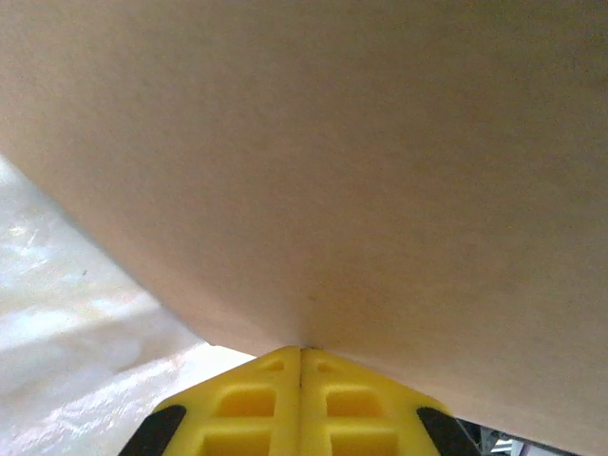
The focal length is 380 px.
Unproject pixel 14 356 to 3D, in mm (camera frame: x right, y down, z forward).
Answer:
(-90, 40, 118)

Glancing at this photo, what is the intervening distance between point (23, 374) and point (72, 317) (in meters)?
0.02

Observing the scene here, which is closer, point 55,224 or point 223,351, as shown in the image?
point 55,224

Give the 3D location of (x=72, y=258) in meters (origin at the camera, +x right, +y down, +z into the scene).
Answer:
(-0.079, 0.010, 0.130)

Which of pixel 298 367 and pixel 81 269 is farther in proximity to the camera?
pixel 81 269

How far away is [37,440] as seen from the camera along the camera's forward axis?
0.12m

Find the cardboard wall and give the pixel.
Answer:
(314, 162)

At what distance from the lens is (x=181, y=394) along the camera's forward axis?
68 millimetres

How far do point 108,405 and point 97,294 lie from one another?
4.1 cm

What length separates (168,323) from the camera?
0.15 metres

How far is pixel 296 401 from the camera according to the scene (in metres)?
0.07

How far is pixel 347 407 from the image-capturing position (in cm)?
7.3

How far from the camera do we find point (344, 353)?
0.09m

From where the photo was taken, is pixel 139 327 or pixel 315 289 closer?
pixel 315 289

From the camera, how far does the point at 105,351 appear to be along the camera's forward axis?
0.447ft

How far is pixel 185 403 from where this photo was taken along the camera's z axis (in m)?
0.07

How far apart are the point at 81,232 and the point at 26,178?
0.02 m

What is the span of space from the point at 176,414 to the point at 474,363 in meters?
0.06
